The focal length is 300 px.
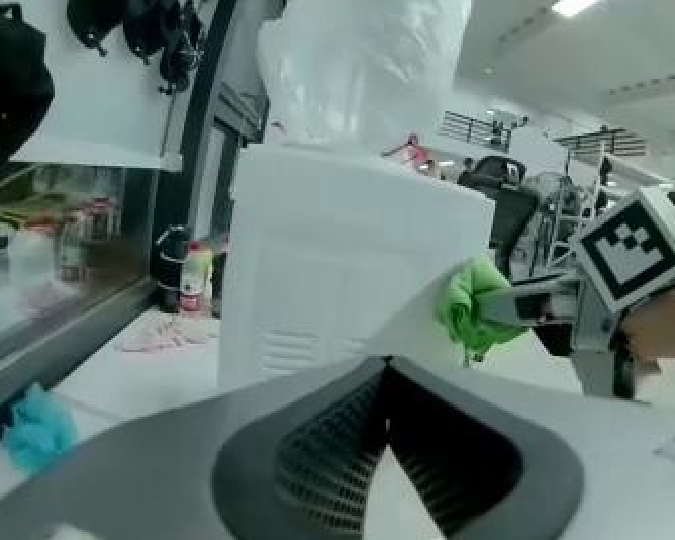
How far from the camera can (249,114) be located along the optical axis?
147.0 cm

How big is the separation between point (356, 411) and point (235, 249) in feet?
0.741

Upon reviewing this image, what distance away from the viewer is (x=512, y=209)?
142.7 cm

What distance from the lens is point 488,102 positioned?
395.7cm

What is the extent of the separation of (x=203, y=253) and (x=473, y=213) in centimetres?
78.0

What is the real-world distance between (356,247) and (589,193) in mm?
4314

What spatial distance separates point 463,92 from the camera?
12.811ft

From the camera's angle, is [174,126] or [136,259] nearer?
[174,126]

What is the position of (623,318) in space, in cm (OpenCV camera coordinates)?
(19.2, 4.3, 15.7)

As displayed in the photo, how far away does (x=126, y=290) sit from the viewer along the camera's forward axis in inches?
32.97

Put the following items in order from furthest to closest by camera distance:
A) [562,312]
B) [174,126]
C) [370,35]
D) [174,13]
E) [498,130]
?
[498,130] > [174,126] > [174,13] > [370,35] > [562,312]

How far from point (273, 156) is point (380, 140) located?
0.421 ft

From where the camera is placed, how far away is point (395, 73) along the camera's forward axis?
0.272 metres

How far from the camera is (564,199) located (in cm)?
318.4

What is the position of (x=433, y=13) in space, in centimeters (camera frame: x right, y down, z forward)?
(10.2, -28.8, 25.4)

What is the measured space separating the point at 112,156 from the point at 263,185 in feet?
1.989

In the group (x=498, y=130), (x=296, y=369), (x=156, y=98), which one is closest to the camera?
(x=296, y=369)

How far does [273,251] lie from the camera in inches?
11.39

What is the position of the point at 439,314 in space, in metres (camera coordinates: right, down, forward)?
(0.109, 0.051, 0.321)

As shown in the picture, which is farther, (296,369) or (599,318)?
(296,369)

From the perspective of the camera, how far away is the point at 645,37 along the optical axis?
1.488m

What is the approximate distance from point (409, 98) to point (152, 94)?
753 mm

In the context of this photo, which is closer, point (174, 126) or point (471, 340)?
point (471, 340)
